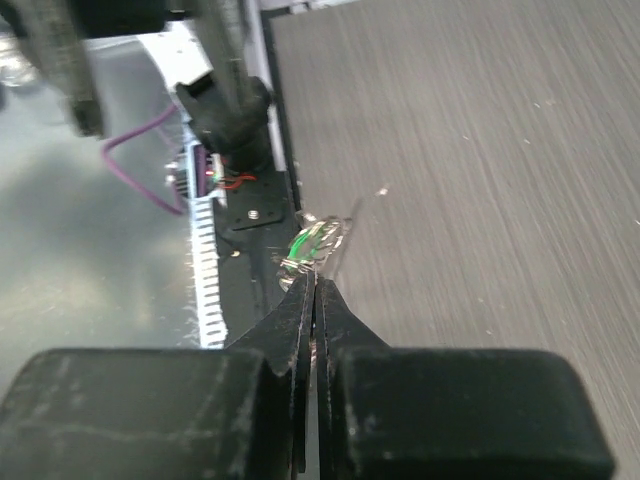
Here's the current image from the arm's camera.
<question>Report the point-to-point distance between the point at [402, 304] and the point at [614, 424].
[A] 17.7 inches
[B] 12.6 inches
[C] 8.9 inches
[D] 6.3 inches</question>
<answer>C</answer>
<question>How far would I have to move to get from the point at [284, 84] to the point at [77, 185] in a straight line?
[A] 12.4 inches
[B] 24.2 inches</question>
<answer>A</answer>
<question>I'd like the distance from the camera to the point at [77, 185].
[A] 20.7 inches
[B] 33.0 inches</question>
<answer>A</answer>
<question>The point at [353, 172] — depth?
[A] 12.1 inches
[B] 19.2 inches</question>
<answer>B</answer>
<question>From the point at [137, 176], how far is the point at [16, 127]?
[A] 15.5 inches
[B] 8.9 inches</question>
<answer>B</answer>
<question>How far from the camera would you say the point at [137, 176] is?
[A] 12.1 inches
[B] 20.5 inches</question>
<answer>B</answer>
<question>How far back from the lens is the point at [16, 127]?
[A] 37.6 inches
[B] 13.5 inches
[C] 22.5 inches
[D] 8.1 inches</question>
<answer>C</answer>
<question>Estimate the extra distance from the camera to the point at [284, 84] compared with the point at [614, 424].
[A] 3.6 inches
[B] 13.0 inches
[C] 24.8 inches
[D] 6.8 inches</question>
<answer>D</answer>
